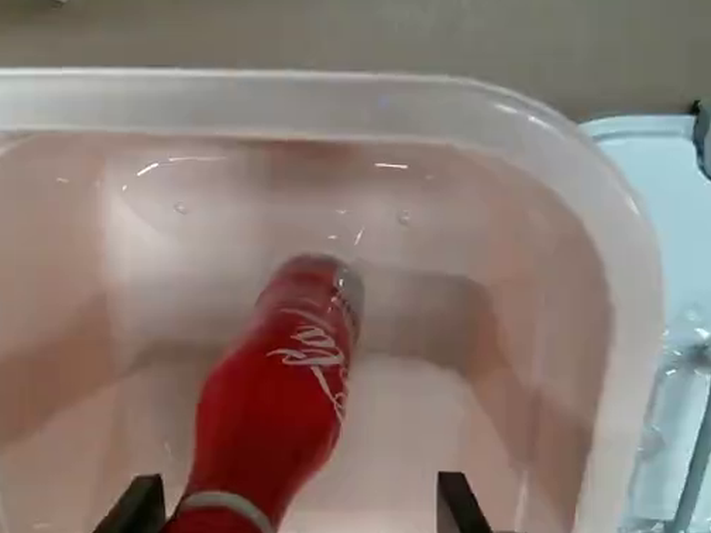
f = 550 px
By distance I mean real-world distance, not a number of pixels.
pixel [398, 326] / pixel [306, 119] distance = 18 centimetres.
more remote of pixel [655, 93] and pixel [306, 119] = Pixel [655, 93].
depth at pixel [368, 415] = 31 centimetres.
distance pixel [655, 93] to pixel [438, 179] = 10 centimetres.
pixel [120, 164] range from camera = 27 centimetres.
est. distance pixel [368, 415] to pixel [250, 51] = 20 centimetres.
